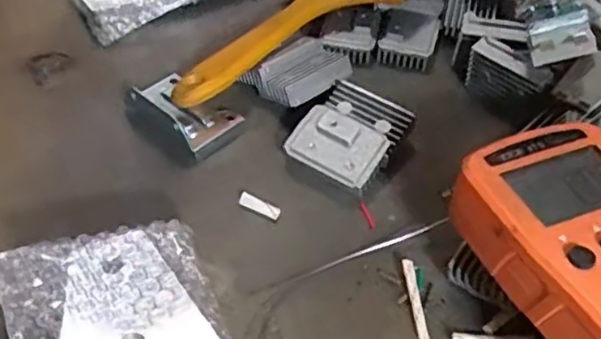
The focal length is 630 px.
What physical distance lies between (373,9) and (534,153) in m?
0.20

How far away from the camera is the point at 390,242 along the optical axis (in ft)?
0.96

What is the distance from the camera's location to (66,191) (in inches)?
12.03

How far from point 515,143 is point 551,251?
54mm

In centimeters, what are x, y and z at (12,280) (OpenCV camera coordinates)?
(-10.6, 4.1, 23.3)

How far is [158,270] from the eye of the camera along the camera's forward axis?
238 millimetres

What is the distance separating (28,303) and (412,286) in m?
0.15

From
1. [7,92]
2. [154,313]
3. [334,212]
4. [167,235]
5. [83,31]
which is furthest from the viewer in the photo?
[83,31]

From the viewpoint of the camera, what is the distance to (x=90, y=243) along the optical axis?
24.6cm

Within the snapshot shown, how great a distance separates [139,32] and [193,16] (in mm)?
39

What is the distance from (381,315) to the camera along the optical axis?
0.886ft

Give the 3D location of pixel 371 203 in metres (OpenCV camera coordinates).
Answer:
(0.035, 0.017, 0.311)

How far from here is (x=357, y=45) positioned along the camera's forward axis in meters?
0.39

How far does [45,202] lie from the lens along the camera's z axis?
0.30 m

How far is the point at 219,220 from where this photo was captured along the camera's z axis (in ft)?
0.99

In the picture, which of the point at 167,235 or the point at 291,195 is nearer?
the point at 167,235

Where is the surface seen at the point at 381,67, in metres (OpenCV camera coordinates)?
(0.050, -0.062, 0.389)

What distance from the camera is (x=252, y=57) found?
1.142 ft

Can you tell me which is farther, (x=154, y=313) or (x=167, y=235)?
(x=167, y=235)

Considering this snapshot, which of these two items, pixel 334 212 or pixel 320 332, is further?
pixel 334 212

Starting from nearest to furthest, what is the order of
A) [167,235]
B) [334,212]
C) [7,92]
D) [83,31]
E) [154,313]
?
[154,313], [167,235], [334,212], [7,92], [83,31]

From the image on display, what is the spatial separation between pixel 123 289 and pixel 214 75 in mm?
136

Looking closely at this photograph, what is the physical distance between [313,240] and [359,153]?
0.163ft
